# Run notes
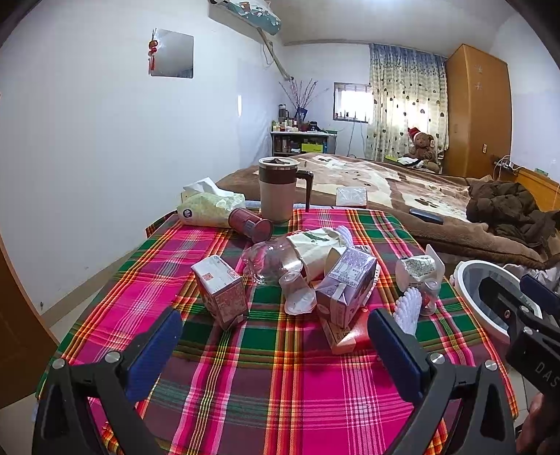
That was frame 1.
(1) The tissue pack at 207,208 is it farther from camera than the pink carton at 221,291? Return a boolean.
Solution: True
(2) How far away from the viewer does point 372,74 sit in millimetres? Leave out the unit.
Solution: 2100
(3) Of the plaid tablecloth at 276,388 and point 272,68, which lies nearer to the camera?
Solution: plaid tablecloth at 276,388
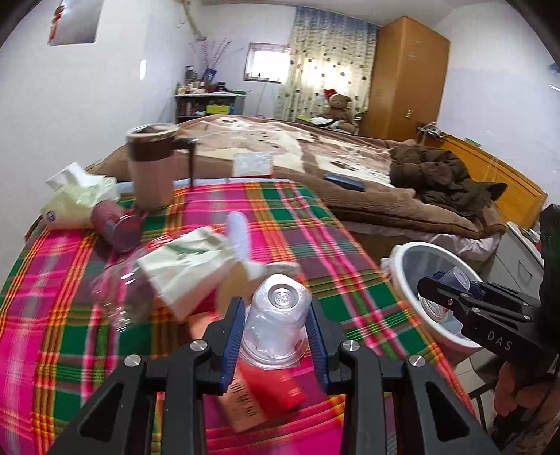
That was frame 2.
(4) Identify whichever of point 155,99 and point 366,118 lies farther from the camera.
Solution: point 366,118
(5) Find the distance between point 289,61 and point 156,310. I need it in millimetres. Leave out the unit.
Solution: 2804
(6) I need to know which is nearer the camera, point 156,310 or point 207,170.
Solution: point 156,310
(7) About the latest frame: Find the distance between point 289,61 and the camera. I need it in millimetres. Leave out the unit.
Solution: 2107
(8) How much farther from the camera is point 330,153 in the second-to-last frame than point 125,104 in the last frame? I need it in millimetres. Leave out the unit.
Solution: 1322
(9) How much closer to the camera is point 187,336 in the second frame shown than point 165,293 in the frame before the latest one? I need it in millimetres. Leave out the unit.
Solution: 106
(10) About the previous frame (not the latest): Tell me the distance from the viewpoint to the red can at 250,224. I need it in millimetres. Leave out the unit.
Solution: 399
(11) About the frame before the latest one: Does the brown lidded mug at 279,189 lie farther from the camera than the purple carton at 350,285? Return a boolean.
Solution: True
